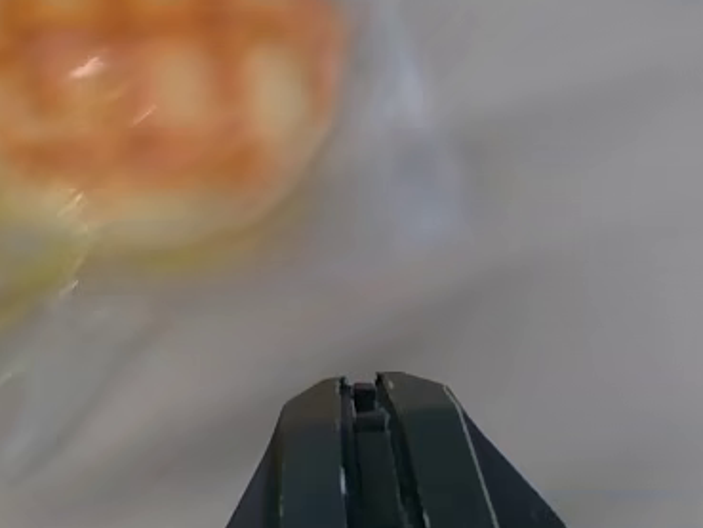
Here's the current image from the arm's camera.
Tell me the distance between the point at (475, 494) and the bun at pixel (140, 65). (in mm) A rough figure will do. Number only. 108
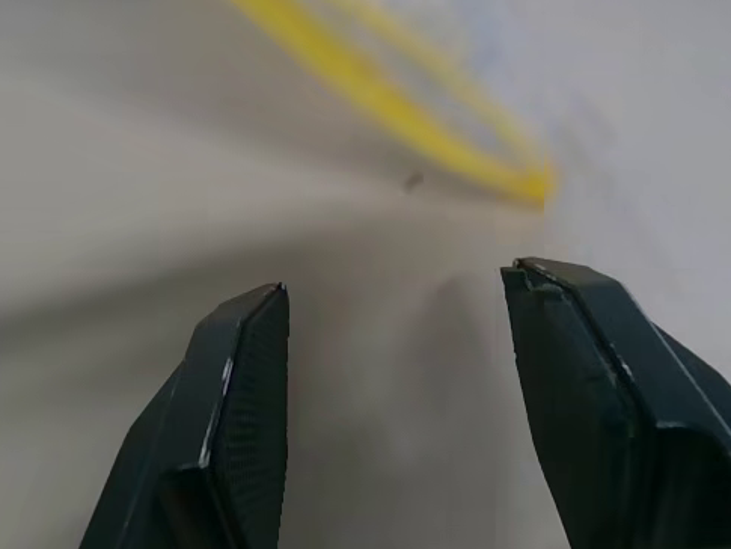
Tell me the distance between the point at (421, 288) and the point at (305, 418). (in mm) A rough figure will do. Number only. 37
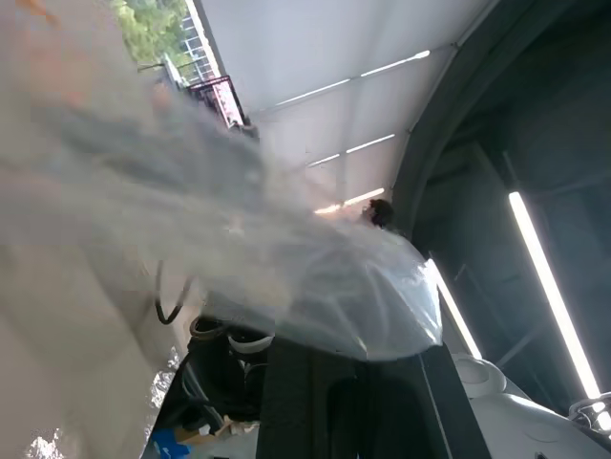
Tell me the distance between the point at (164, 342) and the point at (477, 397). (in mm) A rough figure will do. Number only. 271
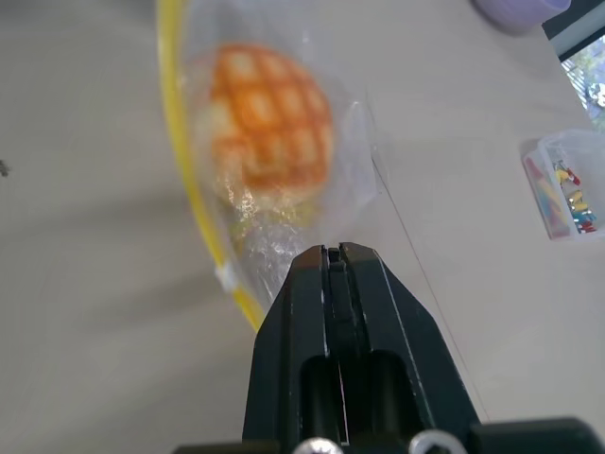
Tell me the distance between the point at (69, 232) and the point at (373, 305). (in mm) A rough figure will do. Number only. 132
